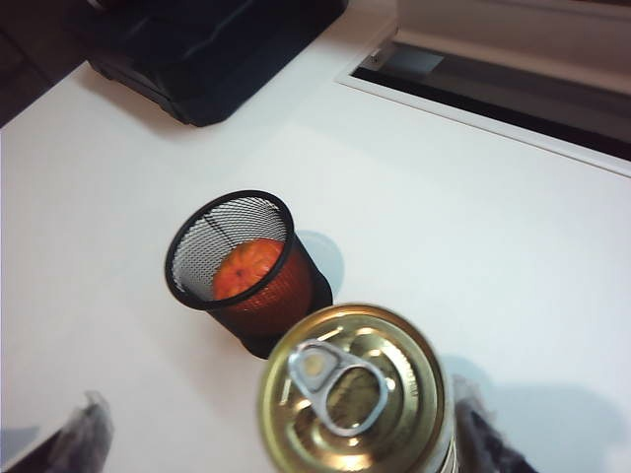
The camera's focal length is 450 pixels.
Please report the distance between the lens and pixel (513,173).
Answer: I'd say 37.0 cm.
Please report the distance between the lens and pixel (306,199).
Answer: I'd say 43.2 cm.
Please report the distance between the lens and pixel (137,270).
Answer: I'd say 45.2 cm.
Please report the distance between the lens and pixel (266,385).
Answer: I'd say 13.7 cm.
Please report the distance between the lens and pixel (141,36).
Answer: I'd say 54.9 cm.
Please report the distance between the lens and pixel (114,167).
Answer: I'd say 57.5 cm.
